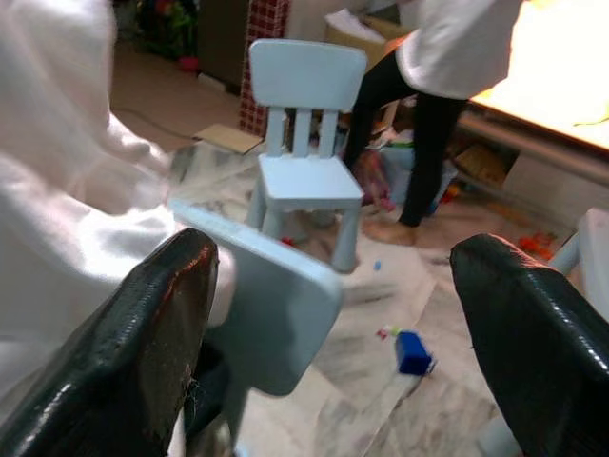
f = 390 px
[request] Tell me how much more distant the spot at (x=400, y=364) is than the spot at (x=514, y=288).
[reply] 96.6 cm
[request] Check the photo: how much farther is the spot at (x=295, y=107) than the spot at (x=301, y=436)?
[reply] 35.7 cm
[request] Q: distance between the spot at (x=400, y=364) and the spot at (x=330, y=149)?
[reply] 71.8 cm
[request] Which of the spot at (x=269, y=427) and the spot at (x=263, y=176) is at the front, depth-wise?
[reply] The spot at (x=269, y=427)
